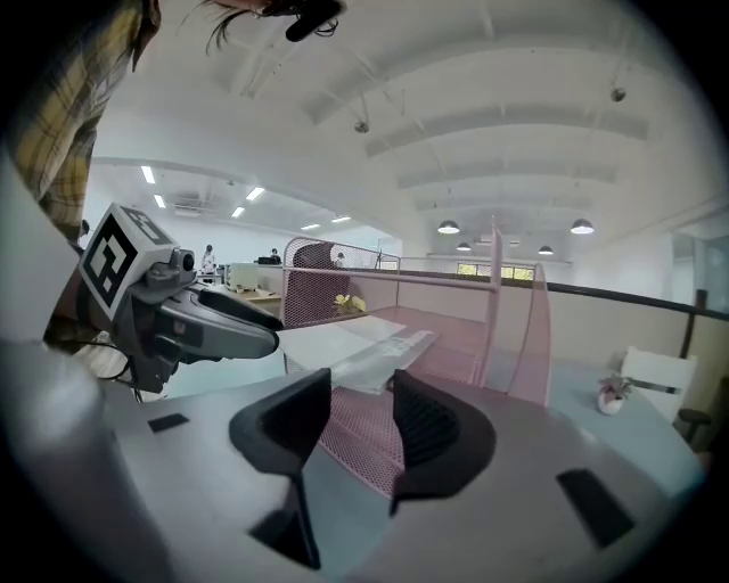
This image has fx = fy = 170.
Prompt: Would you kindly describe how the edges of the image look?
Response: The view is a wide, fisheye-style image with curved distortion and dark corners.

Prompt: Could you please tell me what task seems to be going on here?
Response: It looks like papers are being placed into or taken out of a pink mesh organizer using hand-held grippers.

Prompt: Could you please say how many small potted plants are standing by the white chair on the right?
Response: There is one small plant in a white pot there.

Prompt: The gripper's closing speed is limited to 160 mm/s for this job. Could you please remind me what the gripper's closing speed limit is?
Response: The gripper's closing speed limit is 160 mm/s.

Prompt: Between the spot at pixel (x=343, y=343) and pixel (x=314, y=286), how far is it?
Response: 12.6 centimetres

